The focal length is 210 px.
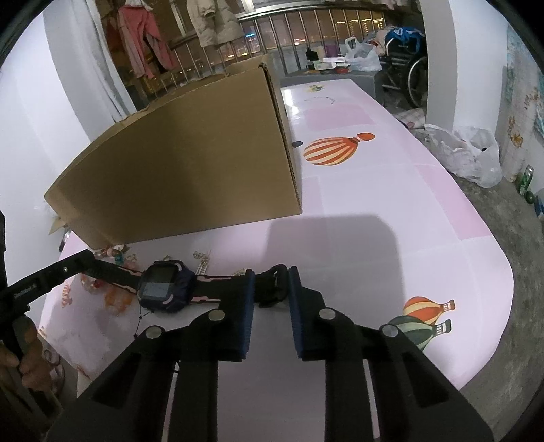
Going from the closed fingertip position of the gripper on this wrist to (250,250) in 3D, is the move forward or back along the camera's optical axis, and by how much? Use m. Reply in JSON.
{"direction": "forward", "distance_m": 0.027}

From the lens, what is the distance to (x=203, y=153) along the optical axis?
4.77 inches

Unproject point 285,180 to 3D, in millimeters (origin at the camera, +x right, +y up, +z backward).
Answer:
(11, 31, -140)

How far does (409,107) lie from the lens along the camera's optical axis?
113.3 centimetres

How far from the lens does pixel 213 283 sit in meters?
0.137

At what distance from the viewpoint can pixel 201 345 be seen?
0.197 feet

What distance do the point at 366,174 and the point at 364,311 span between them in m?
0.129

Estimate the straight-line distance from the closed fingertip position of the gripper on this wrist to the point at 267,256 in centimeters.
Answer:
2.5

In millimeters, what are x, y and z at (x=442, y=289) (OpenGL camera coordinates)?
(111, -40, -94)

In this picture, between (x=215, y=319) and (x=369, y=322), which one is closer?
(x=215, y=319)

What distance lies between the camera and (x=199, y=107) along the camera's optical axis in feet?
0.319

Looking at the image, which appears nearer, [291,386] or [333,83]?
[291,386]

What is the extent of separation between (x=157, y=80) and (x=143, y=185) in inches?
99.93

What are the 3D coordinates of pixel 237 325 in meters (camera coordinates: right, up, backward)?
(-0.012, -0.038, -0.073)

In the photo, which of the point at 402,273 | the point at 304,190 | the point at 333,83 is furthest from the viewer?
the point at 333,83

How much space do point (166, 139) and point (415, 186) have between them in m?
0.202

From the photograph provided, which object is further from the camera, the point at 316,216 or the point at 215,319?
the point at 316,216

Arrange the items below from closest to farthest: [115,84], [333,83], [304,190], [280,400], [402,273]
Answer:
[280,400]
[402,273]
[304,190]
[333,83]
[115,84]

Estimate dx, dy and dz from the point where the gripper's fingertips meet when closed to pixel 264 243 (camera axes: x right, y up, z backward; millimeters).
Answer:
(-5, 23, -28)

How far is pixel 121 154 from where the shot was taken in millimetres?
114

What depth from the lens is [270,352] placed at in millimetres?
105

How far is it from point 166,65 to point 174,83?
1.251 feet

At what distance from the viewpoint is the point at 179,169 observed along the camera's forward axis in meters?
0.131

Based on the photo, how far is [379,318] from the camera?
0.099m

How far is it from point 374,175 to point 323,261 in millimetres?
104

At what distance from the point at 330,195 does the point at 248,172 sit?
7.7 cm

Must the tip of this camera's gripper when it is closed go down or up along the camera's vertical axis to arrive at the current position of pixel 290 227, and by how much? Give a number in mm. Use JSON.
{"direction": "up", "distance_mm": 35}
